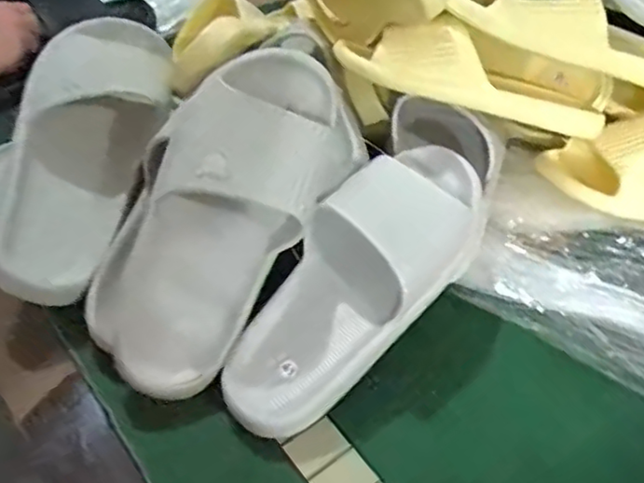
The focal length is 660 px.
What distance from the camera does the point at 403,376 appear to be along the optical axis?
0.486 metres

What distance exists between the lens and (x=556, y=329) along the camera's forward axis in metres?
0.509

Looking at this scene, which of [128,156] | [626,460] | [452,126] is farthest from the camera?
[452,126]

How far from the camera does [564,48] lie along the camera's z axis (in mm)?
559

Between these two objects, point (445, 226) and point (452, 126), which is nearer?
point (445, 226)

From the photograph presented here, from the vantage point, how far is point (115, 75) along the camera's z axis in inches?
25.17

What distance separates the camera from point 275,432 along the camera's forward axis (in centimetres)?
46.0

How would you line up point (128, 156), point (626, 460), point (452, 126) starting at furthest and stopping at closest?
1. point (452, 126)
2. point (128, 156)
3. point (626, 460)

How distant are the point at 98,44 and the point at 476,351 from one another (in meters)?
0.418

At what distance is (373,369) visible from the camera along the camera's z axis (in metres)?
0.474

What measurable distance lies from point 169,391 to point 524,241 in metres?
0.323

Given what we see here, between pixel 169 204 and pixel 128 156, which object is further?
pixel 128 156

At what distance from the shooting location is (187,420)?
0.477 m

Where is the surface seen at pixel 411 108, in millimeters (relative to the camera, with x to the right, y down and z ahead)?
(88, -130, 639)

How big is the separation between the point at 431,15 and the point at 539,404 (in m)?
0.319

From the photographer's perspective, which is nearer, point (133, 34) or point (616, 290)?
point (616, 290)

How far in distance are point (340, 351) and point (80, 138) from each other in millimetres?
291

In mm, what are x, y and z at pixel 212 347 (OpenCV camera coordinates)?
(-79, 77, 481)

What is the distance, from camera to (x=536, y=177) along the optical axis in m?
0.619

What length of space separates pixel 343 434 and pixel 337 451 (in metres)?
0.013

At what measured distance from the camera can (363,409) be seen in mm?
472

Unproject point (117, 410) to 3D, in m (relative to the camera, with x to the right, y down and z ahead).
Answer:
(-0.149, 0.123, 0.487)

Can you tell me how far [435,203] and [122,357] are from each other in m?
0.256
